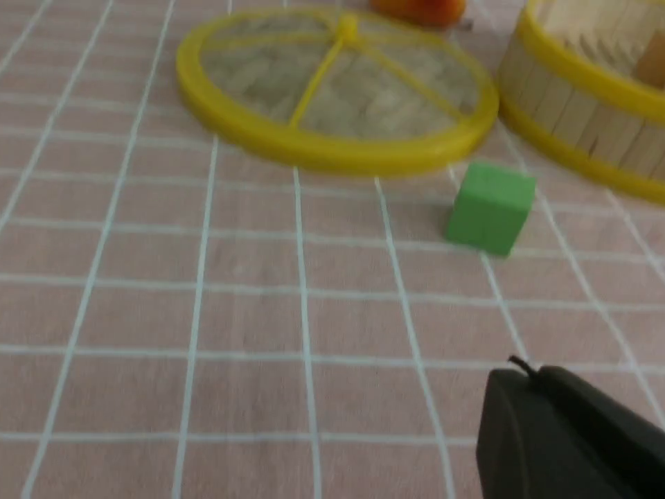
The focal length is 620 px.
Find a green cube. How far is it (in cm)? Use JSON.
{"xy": [497, 193], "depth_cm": 31.0}
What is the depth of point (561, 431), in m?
0.093
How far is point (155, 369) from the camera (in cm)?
24.7
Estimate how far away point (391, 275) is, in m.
0.302
